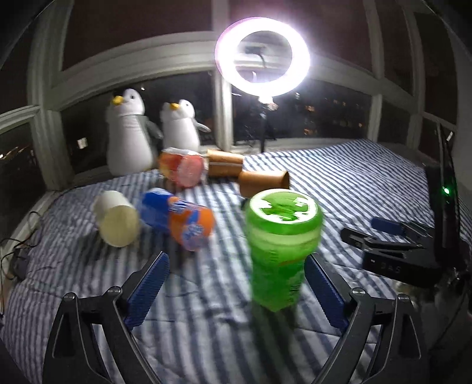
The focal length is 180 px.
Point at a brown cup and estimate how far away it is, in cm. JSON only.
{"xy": [253, 182], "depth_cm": 32.1}
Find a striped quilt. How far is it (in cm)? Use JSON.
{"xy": [203, 331], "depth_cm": 15.3}
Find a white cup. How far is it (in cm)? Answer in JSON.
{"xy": [117, 216], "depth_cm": 23.2}
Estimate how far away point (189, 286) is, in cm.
20.2
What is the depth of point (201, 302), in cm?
18.3
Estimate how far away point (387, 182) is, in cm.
40.4
